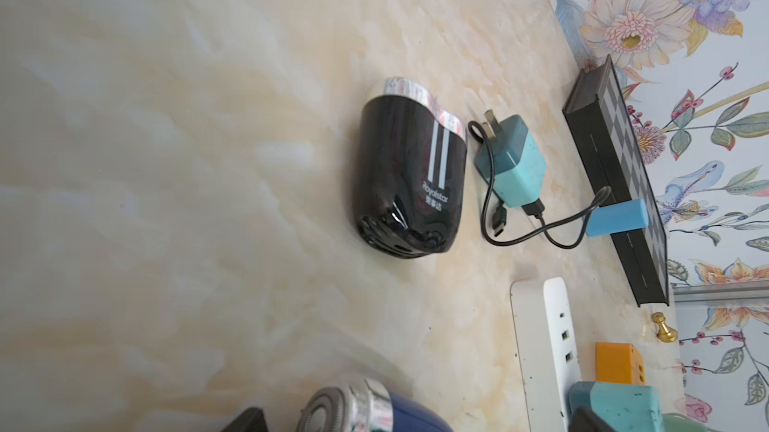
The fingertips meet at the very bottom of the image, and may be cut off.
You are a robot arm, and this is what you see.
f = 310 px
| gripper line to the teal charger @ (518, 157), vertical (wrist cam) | up: 4.6 cm |
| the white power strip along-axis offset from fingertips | 10.8 cm |
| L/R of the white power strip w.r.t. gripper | right |
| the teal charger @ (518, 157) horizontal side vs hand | right |
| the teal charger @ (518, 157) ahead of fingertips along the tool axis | 14.2 cm |
